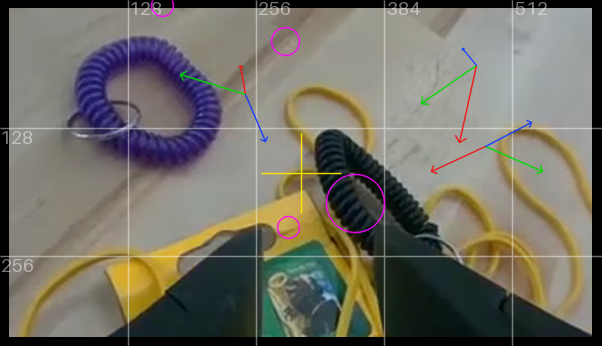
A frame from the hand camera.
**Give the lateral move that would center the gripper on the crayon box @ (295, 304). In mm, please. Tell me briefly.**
Close to 4 mm left.

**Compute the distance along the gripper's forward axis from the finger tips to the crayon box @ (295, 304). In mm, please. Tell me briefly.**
About 35 mm, forward only.

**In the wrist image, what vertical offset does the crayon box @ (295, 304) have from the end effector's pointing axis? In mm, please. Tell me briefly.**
Go 40 mm down.

